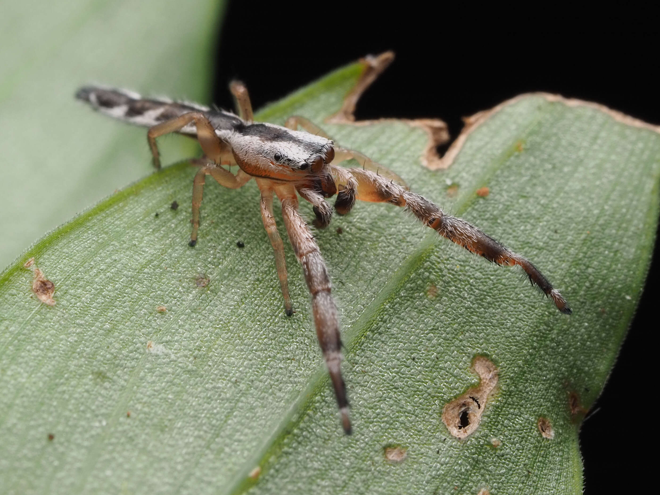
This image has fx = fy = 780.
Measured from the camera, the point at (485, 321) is 2.0cm away.
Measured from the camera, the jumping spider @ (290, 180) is 2.2cm away.
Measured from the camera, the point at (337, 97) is 2.5cm away.
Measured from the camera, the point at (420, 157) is 2.3cm away.
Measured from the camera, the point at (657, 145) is 2.3cm away.
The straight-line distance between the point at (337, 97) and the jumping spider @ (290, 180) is 0.4cm.
